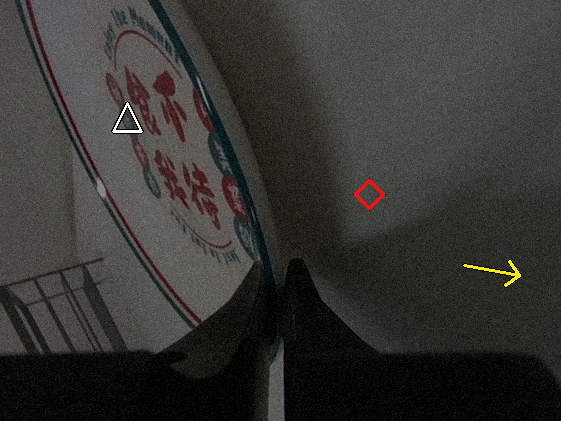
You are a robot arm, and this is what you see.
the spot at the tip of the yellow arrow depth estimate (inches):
3.6
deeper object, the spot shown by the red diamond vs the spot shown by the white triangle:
spot shown by the white triangle
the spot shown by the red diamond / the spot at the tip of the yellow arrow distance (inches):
1.7
